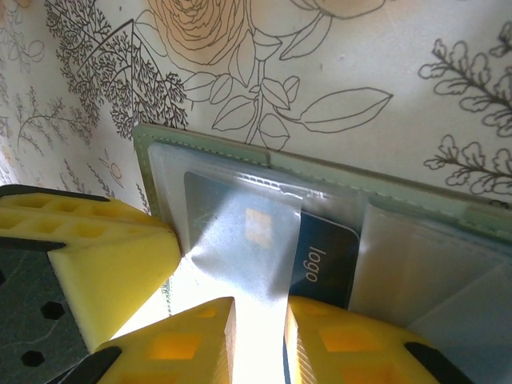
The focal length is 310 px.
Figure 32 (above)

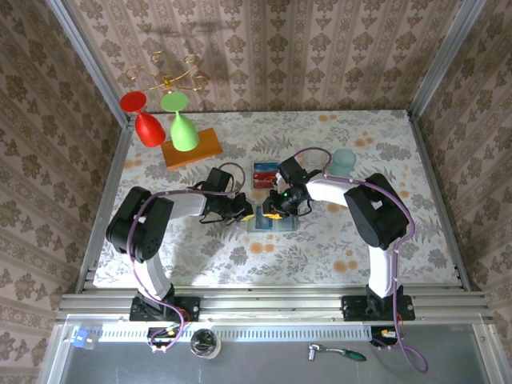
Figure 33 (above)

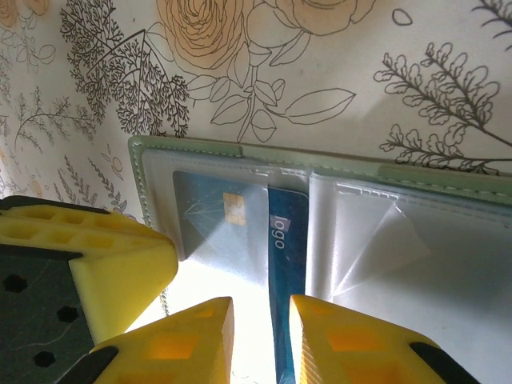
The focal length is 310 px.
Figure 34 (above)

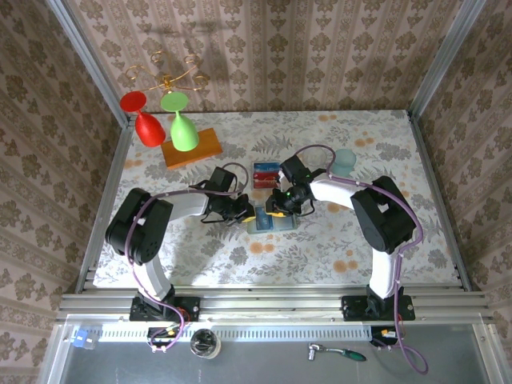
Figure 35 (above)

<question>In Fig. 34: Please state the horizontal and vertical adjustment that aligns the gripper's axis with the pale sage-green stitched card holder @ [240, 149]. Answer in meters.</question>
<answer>left by 0.01 m, then up by 0.04 m</answer>
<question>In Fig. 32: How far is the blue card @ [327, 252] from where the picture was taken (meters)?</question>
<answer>0.08 m</answer>
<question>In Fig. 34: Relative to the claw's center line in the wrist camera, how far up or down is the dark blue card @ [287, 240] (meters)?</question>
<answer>up by 0.02 m</answer>
